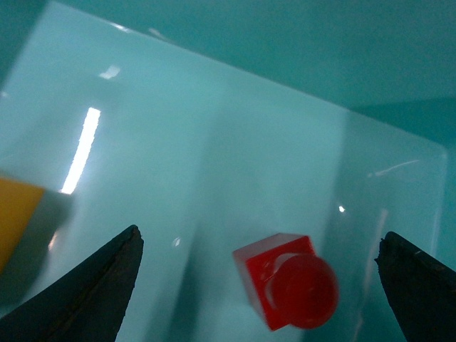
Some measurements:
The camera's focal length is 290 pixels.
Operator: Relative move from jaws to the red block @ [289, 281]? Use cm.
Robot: right 1.0; down 0.4; back 1.3
